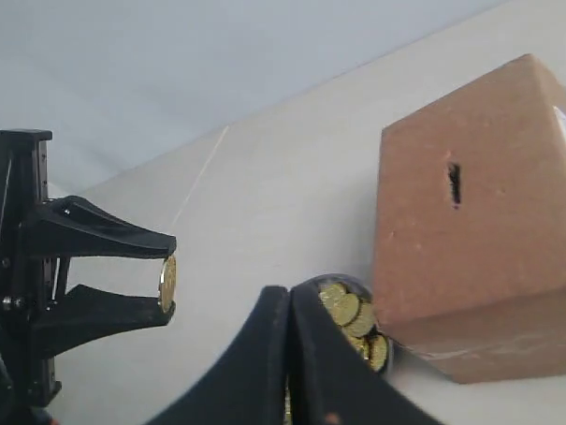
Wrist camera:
(1) distance from camera to the spot at pixel (305, 110)? A rough figure will do. Reply in plain English.
Solution: Roughly 826 millimetres.
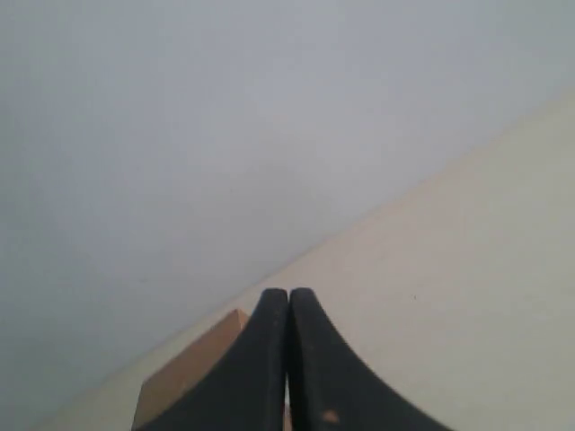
(2) distance from camera to the spot at pixel (437, 183)? A rough figure will do. Reply in plain English.
Solution: Roughly 668 millimetres.
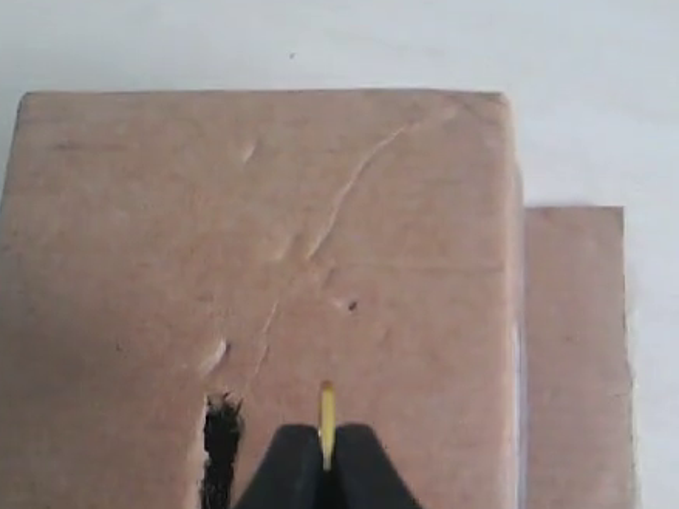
(3) distance from camera to the spot at pixel (28, 497)? A rough figure will do. Reply in plain English.
Solution: Roughly 184 millimetres.
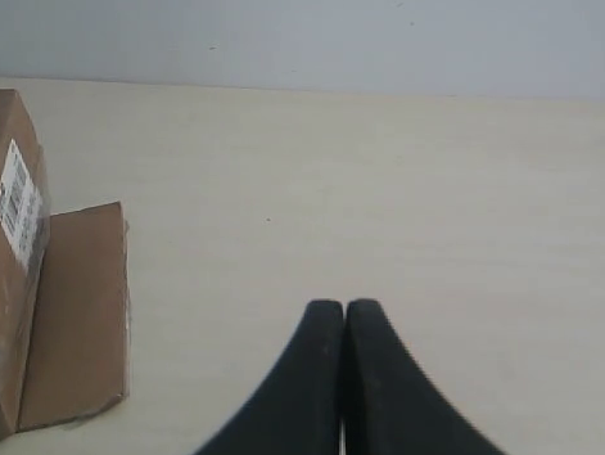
(4) distance from camera to the spot at pixel (315, 18)? A rough figure will do. Reply in plain English.
Solution: Roughly 635 millimetres.
